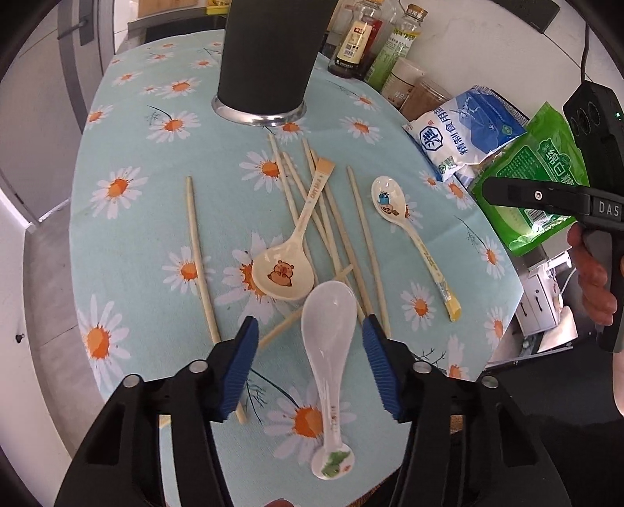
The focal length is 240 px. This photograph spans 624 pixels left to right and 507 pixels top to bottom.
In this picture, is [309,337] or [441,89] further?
[441,89]

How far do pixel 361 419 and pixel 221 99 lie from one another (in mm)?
339

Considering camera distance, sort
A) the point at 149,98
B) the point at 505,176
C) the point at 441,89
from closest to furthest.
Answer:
the point at 149,98 < the point at 505,176 < the point at 441,89

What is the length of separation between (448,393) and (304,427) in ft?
0.358

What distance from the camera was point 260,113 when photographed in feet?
0.745

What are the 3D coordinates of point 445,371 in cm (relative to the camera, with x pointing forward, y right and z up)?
(17.5, 11.7, -9.8)

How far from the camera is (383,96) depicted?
34.1cm

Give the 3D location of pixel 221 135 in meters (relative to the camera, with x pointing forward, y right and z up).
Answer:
(0.213, -0.096, 0.130)

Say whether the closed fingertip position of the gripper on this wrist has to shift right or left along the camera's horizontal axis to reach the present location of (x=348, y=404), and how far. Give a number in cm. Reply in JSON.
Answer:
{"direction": "right", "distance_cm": 2.4}

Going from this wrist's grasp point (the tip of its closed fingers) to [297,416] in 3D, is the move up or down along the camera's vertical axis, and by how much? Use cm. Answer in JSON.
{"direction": "down", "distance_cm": 6.7}

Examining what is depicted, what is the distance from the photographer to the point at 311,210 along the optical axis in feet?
0.618

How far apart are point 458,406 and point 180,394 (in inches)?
3.64

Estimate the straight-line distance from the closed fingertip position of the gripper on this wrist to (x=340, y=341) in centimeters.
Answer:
3.1

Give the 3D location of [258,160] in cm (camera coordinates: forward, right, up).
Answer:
(21.1, -5.2, 9.5)

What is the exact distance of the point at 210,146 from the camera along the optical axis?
20.4 centimetres

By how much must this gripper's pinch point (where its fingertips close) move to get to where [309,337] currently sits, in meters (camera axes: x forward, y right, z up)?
(0.014, -0.003, -0.013)

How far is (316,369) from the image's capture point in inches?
5.60

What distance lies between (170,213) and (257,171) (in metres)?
0.087

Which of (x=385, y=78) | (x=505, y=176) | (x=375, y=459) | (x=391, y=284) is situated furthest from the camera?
(x=385, y=78)

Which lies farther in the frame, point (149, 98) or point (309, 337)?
point (149, 98)

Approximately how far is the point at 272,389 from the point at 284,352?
0.026 meters

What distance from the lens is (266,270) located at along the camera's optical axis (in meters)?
0.165

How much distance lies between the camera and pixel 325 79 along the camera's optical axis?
334 millimetres

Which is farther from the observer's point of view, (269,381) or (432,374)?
(269,381)

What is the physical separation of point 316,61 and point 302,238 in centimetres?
43.5

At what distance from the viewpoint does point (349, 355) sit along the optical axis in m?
0.161

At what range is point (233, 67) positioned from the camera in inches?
6.92
